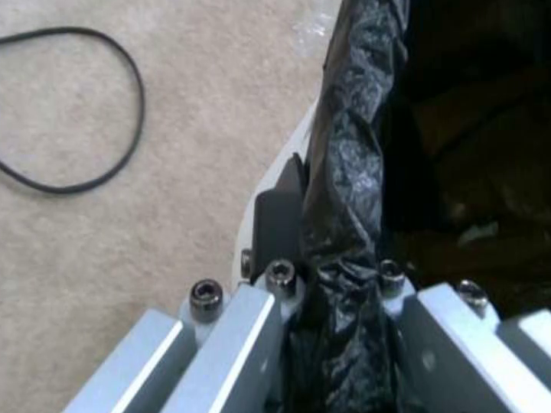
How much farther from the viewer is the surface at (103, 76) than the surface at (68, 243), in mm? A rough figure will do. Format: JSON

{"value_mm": 84}

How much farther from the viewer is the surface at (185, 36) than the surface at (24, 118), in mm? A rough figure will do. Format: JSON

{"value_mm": 117}

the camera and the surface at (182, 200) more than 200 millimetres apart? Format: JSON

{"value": true}

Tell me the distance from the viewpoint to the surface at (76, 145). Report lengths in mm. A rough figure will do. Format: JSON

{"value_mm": 453}

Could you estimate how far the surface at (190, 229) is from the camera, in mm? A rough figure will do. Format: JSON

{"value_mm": 459}

